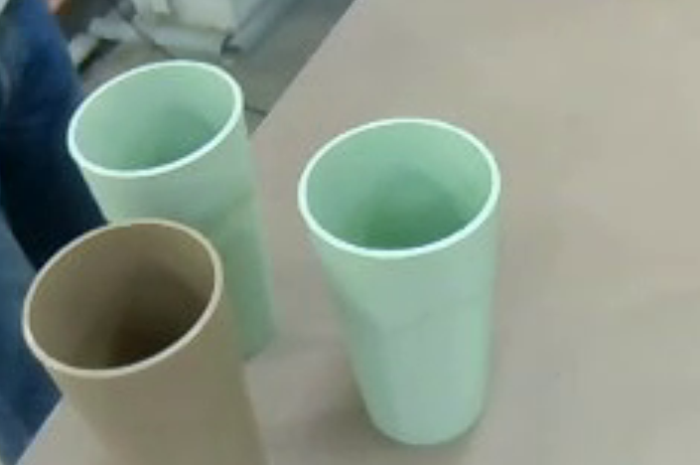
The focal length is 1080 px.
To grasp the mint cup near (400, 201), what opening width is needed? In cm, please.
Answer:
Somewhere near 7.4 centimeters.
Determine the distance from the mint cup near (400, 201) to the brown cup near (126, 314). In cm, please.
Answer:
~14.2 centimeters
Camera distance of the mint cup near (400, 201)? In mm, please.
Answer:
518 millimeters.
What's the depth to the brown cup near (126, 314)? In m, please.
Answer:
0.491 meters.
